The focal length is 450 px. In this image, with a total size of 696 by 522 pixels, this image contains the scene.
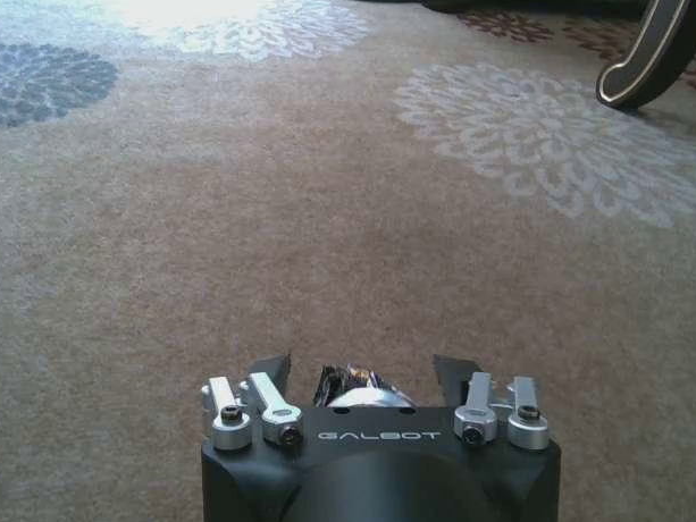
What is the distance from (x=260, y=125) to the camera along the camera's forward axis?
1.700ft

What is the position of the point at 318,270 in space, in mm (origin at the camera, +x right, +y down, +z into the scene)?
(-23, 8, 354)

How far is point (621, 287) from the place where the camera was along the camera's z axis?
38.1 cm

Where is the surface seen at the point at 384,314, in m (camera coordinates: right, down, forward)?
(0.027, 0.040, 0.328)

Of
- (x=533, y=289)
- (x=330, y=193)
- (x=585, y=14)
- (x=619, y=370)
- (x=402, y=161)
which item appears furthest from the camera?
(x=585, y=14)

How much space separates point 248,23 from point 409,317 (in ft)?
2.27

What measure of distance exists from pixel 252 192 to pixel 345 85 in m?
0.29

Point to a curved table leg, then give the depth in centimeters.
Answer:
(654, 49), 61.2 centimeters

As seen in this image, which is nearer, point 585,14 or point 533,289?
point 533,289

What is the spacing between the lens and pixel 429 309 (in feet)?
1.11

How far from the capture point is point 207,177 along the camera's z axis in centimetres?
43.1

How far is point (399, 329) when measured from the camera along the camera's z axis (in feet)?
1.05

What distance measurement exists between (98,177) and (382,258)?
276 mm

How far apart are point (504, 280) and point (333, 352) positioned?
16.4 cm

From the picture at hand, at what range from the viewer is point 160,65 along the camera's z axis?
61.4 cm

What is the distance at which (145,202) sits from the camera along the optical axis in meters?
0.39

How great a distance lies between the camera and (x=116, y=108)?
1.677 feet

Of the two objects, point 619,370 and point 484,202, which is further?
point 484,202
